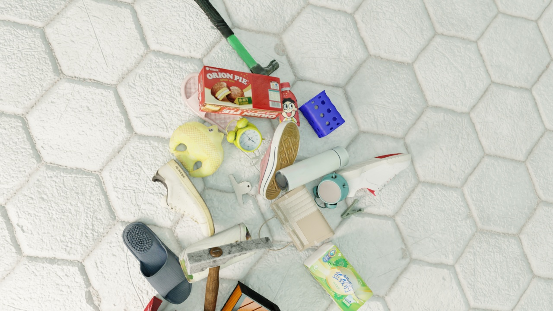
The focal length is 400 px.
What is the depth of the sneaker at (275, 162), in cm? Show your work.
Edges: (294, 122), (261, 195)
True size across the view ~ 23.5 cm
Apparent size = sqrt((294 - 261)**2 + (195 - 122)**2) = 80 px
Depth = focal length * true size / apparent size = 400 * 23.5 / 80 = 117.5 cm
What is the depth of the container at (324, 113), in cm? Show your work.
Edges: (311, 99), (333, 131)
True size across the view ~ 11.7 cm
Apparent size = sqrt((333 - 311)**2 + (131 - 99)**2) = 39 px
Depth = focal length * true size / apparent size = 400 * 11.7 / 39 = 120.0 cm
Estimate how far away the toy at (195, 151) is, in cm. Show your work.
Edges: (196, 121), (196, 177)
True size across the view ~ 16.0 cm
Apparent size = 177 - 121 = 56 px
Depth = focal length * true size / apparent size = 400 * 16.0 / 56 = 114.3 cm
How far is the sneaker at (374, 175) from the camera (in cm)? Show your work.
Edges: (346, 182), (411, 159)
True size across the view ~ 20.9 cm
Apparent size = sqrt((411 - 346)**2 + (182 - 159)**2) = 69 px
Depth = focal length * true size / apparent size = 400 * 20.9 / 69 = 121.2 cm
